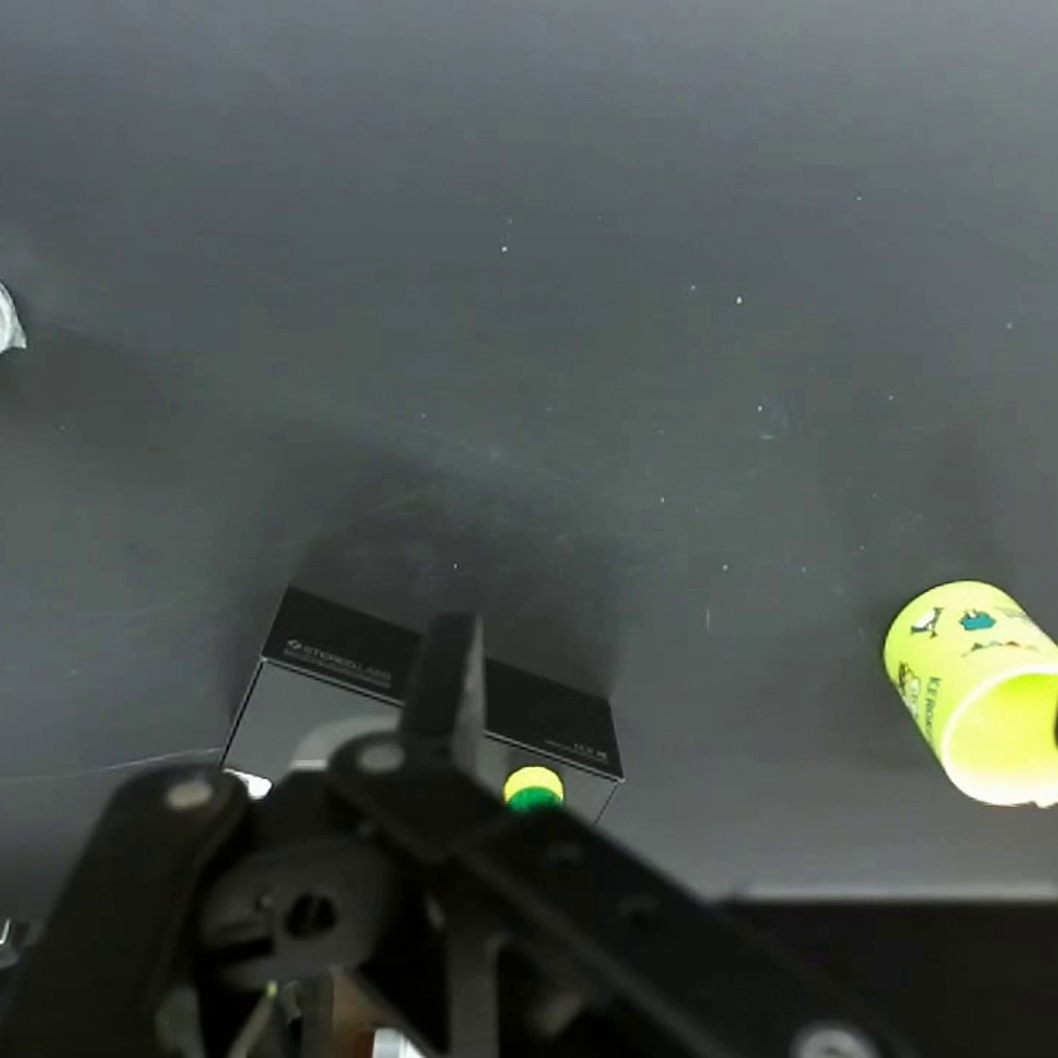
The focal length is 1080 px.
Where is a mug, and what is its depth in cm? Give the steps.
Position in the image: (974, 691)
Endpoints: (931, 588), (1056, 803)
Size in pixels = sqrt((1056 - 931)^2 + (803 - 588)^2) = 249 px
Real size: about 13.2 cm
Depth = focal length * real size / size in pixels = 1080 * 13.2 / 249 = 57.3 cm
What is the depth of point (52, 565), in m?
0.581
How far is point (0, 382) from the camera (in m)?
0.540
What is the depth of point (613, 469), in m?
0.581
